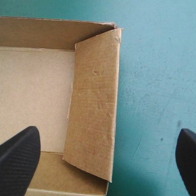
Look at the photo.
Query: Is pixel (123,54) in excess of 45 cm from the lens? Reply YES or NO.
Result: NO
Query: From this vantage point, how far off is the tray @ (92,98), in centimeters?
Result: Maybe 27.4 cm.
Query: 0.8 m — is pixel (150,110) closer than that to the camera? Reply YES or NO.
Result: YES
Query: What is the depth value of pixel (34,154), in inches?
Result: Around 4.6 in.
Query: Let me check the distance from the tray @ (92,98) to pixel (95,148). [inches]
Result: approx 2.6 in
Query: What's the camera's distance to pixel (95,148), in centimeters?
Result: About 24.5 cm.
